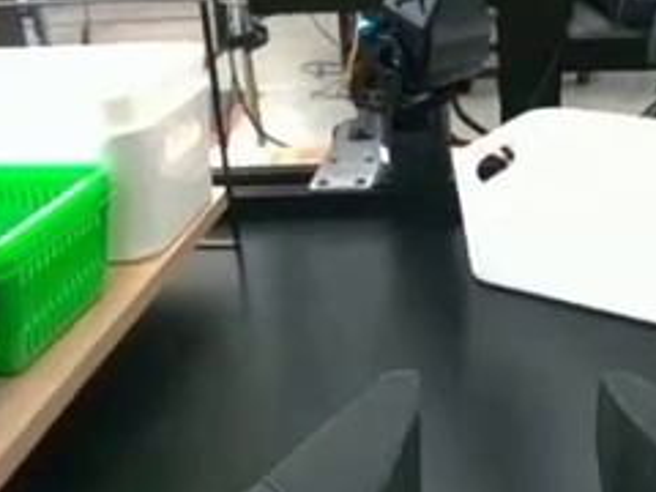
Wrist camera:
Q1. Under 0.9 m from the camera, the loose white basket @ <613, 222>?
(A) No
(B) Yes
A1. B

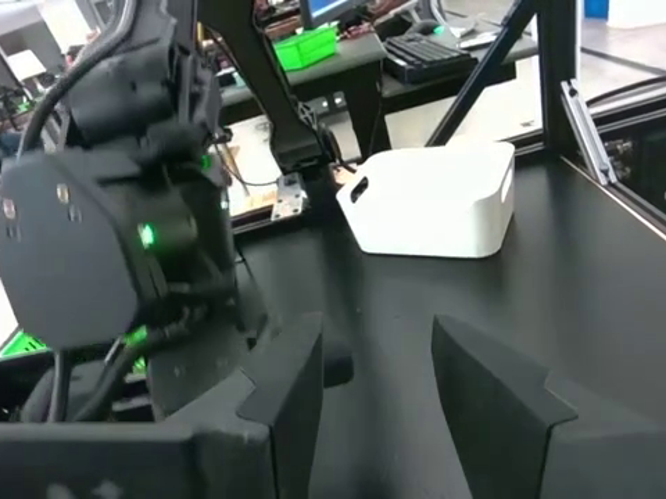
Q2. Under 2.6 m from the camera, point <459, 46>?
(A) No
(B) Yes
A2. B

